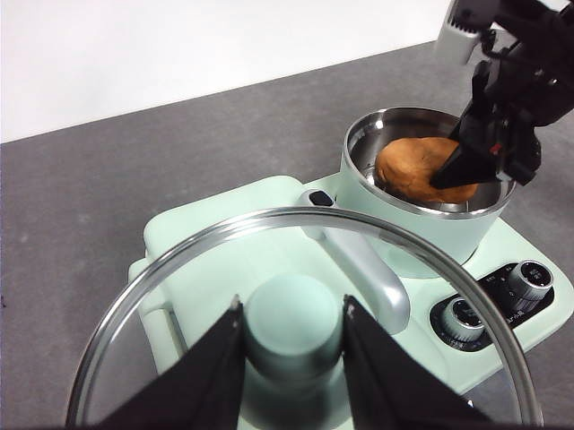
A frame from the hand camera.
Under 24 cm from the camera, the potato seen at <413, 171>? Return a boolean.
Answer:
False
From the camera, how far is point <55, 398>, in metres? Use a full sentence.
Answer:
Point <55, 398> is at a depth of 0.349 m.
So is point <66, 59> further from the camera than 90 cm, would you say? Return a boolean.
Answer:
False
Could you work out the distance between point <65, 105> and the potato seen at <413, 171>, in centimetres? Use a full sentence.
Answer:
The estimated distance from the potato seen at <413, 171> to point <65, 105> is 49.9 cm.
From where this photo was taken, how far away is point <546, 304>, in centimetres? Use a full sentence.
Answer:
The camera is separated from point <546, 304> by 37.5 cm.
